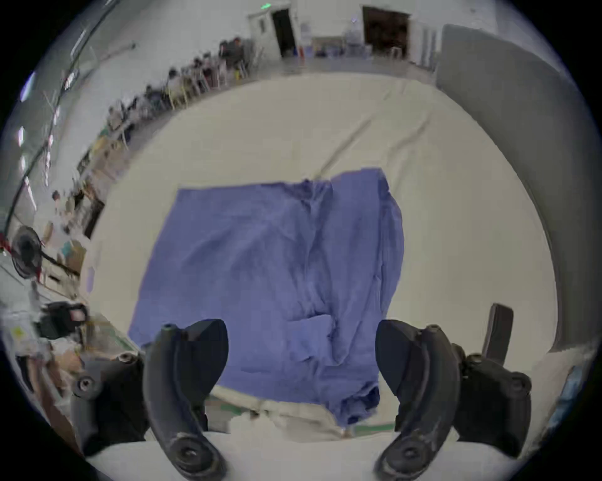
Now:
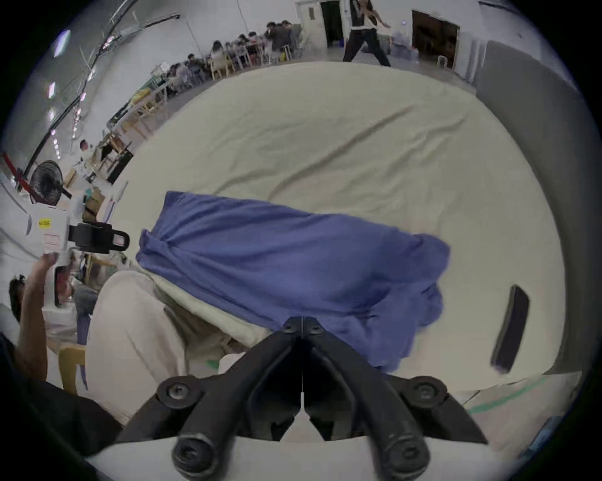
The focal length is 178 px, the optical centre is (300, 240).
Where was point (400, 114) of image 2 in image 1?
[353, 139]
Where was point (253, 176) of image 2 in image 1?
[206, 253]
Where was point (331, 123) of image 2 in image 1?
[278, 169]
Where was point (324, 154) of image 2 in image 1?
[272, 217]
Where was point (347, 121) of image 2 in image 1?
[295, 164]
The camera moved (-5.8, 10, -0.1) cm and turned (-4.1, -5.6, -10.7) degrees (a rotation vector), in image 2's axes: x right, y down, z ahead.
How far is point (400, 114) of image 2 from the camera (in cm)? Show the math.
Match in image 1: (353, 139)
Lens distortion: too large to triangulate
Depth by eye ~ 37.6 cm
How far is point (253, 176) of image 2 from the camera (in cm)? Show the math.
Match in image 1: (206, 253)
Lens distortion: too large to triangulate
Depth by eye ~ 33.9 cm
